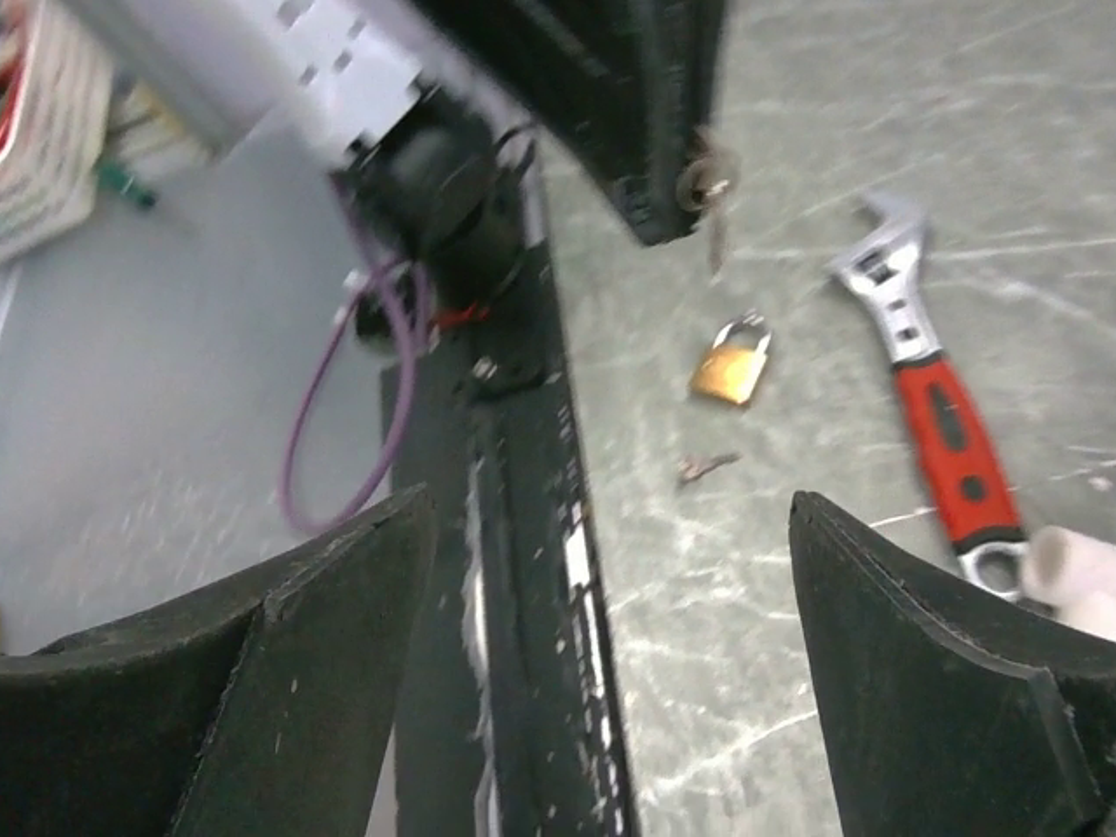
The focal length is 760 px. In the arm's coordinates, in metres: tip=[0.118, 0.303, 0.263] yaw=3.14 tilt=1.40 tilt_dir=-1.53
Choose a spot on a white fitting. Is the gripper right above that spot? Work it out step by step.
White fitting: pixel (1071, 567)
Going straight down, the gripper lands at: (765, 710)
Offset right in the picture ≈ 0.136 m
Offset up in the picture ≈ 0.044 m
Picture right, in the arm's axes = (cos(yaw), sin(yaw)) = (cos(3.14), sin(3.14)) = (-1.000, 0.002)
Picture up, in the arm's axes = (-sin(yaw), cos(yaw)) = (-0.002, -1.000)
Move = offset right * picture right + offset up * picture up = 0.136 * (-1.000, 0.002) + 0.044 * (-0.002, -1.000) = (-0.136, -0.044) m
Goal = tip + move = (0.118, 0.303) + (-0.136, -0.044) = (-0.018, 0.259) m
Distance to move = sqrt((-0.136)^2 + (-0.044)^2) = 0.143 m
Lined up (within 0.02 m)? 0.143 >= 0.02, so no
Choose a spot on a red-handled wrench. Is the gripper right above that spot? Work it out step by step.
Red-handled wrench: pixel (876, 269)
Going straight down, the gripper lands at: (765, 710)
Offset right in the picture ≈ 0.087 m
Offset up in the picture ≈ 0.236 m
Picture right, in the arm's axes = (cos(yaw), sin(yaw)) = (cos(3.14), sin(3.14)) = (-1.000, 0.002)
Picture up, in the arm's axes = (-sin(yaw), cos(yaw)) = (-0.002, -1.000)
Move = offset right * picture right + offset up * picture up = 0.087 * (-1.000, 0.002) + 0.236 * (-0.002, -1.000) = (-0.087, -0.236) m
Goal = tip + move = (0.118, 0.303) + (-0.087, -0.236) = (0.031, 0.067) m
Distance to move = sqrt((-0.087)^2 + (-0.236)^2) = 0.252 m
Lined up (within 0.02 m)? 0.252 >= 0.02, so no
